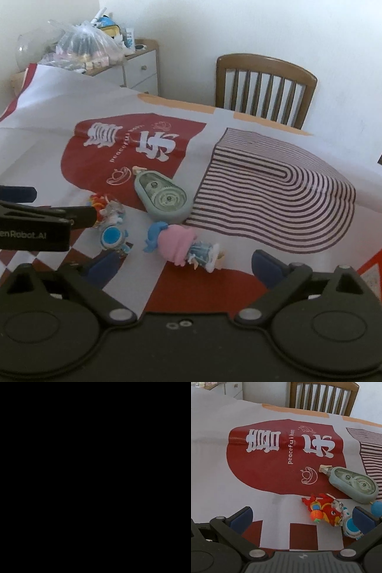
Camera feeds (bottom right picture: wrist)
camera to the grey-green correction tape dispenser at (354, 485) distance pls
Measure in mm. 208mm.
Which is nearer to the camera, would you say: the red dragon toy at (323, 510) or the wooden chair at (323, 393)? The red dragon toy.
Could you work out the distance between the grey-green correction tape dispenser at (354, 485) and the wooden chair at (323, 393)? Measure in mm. 899mm.
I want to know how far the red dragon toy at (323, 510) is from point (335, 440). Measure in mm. 156mm.
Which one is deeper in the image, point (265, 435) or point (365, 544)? Point (265, 435).
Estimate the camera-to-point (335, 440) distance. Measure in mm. 272mm.
